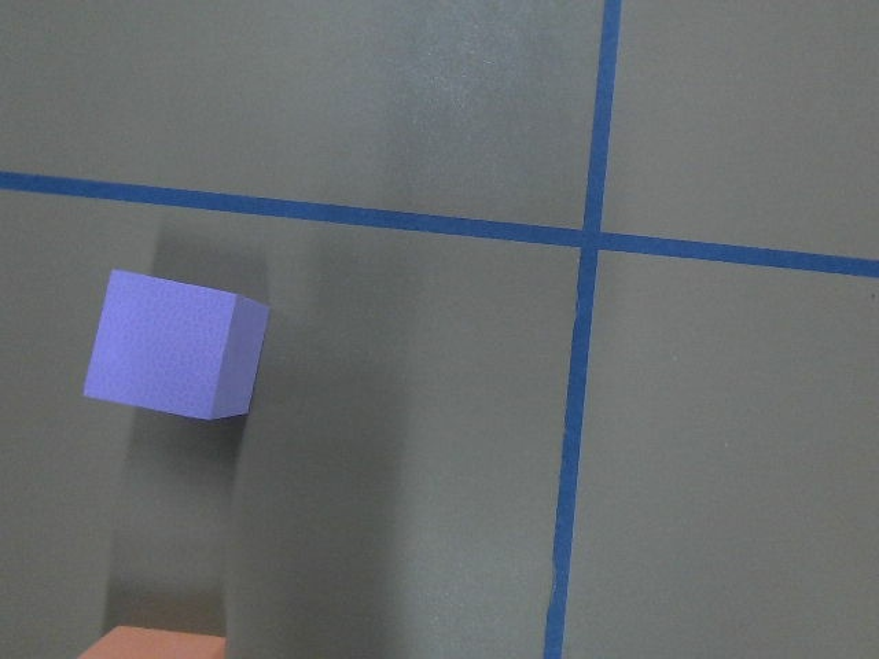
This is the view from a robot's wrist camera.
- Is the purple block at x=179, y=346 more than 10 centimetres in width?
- no
